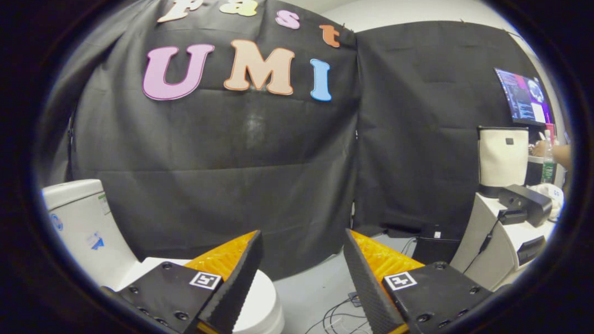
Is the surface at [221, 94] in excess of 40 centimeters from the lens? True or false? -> true
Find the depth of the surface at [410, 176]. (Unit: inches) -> Roughly 41.7 inches from the viewpoint.
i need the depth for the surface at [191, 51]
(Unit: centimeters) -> Around 52.5 centimeters.
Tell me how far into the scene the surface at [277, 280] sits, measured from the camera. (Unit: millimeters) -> 827 millimeters from the camera.
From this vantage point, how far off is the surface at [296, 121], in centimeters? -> Estimated at 86.0 centimeters.
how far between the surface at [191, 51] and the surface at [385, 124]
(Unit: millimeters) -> Estimated: 1278 millimeters.
